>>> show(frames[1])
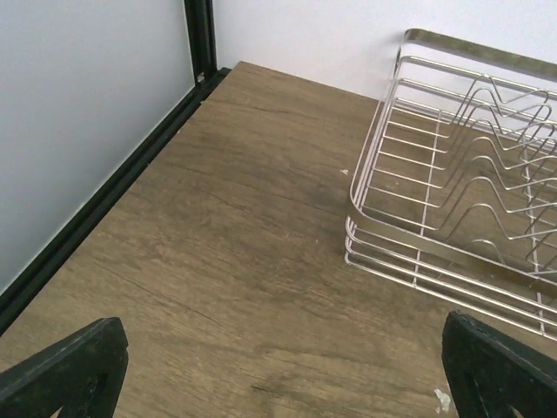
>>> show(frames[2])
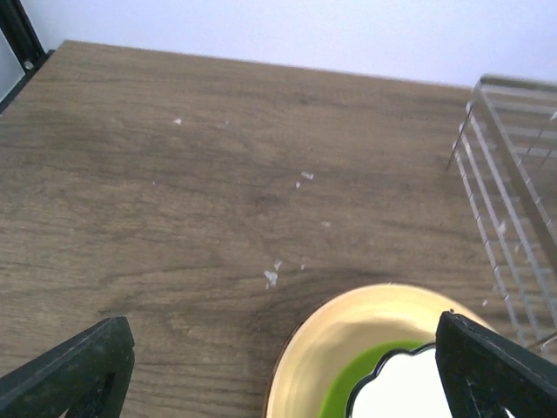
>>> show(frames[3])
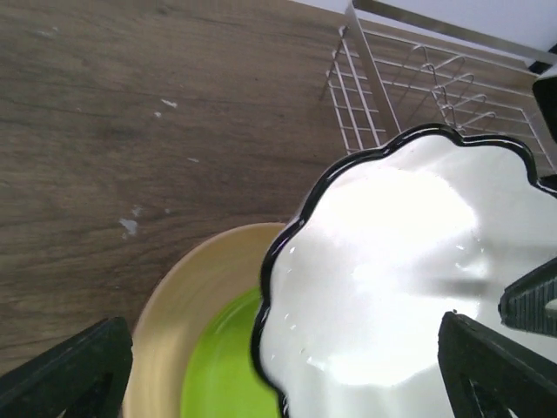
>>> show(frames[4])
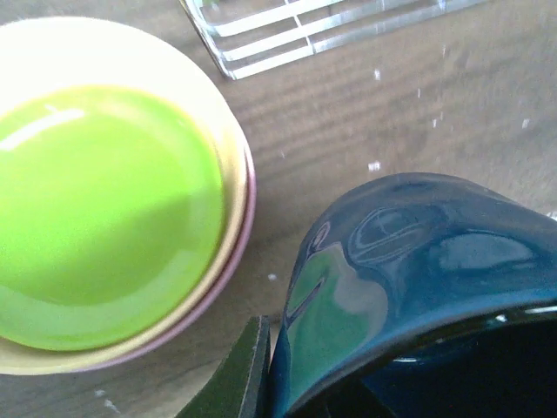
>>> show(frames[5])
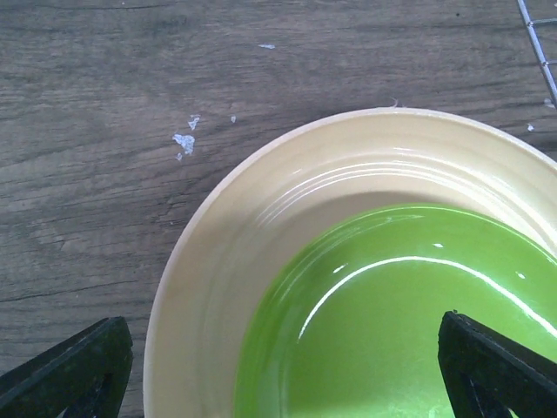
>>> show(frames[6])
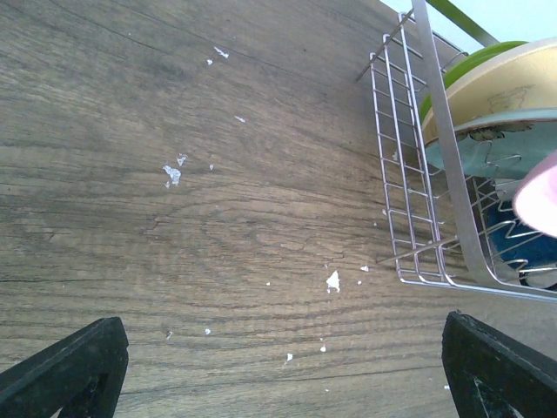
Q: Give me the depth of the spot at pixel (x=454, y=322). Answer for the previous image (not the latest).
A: 8.6 centimeters
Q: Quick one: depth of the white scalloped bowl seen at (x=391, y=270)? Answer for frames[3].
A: 16.4 centimeters
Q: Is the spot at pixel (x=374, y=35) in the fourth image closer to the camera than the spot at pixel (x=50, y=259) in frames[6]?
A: no
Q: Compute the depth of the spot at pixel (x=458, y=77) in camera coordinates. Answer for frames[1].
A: 44.0 centimeters
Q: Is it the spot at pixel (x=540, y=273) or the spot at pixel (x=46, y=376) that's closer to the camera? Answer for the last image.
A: the spot at pixel (x=46, y=376)
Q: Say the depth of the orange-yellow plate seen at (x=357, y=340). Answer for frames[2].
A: 25.5 centimeters
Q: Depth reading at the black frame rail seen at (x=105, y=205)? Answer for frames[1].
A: 38.4 centimeters
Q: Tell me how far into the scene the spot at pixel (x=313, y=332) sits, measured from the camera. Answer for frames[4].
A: 7.2 centimeters
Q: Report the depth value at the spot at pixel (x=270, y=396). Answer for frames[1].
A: 26.1 centimeters
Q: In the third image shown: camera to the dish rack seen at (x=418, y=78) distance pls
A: 53.3 centimeters
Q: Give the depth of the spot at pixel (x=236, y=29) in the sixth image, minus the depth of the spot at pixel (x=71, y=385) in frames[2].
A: 27.1 centimeters
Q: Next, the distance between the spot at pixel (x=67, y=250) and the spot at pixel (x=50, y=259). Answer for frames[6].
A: 1.0 centimeters
